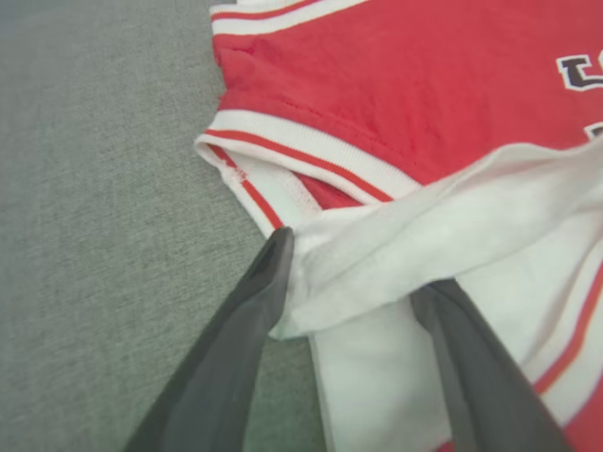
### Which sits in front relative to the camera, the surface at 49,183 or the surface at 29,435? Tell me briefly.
Going with the surface at 29,435.

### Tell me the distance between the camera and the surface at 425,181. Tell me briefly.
Approximately 11.0 cm.

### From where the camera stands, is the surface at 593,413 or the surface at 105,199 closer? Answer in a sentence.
The surface at 593,413 is in front.

